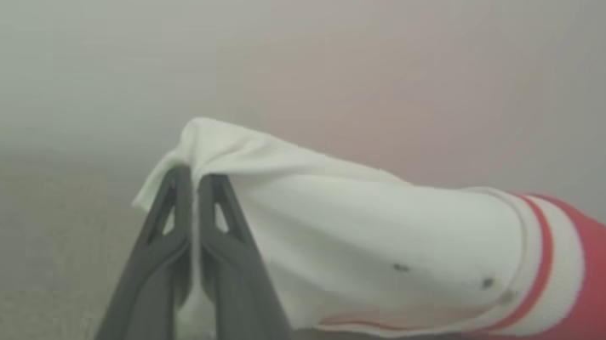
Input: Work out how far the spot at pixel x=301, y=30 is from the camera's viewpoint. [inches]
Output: The depth is 17 in.
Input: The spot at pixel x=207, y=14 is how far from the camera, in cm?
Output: The depth is 41 cm.
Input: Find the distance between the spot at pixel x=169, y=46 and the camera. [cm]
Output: Approximately 42 cm.
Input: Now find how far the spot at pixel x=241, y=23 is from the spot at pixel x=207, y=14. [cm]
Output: It's about 4 cm.
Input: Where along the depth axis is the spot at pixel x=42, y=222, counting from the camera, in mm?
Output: Maybe 268 mm.
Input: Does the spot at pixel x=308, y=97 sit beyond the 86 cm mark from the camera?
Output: No.
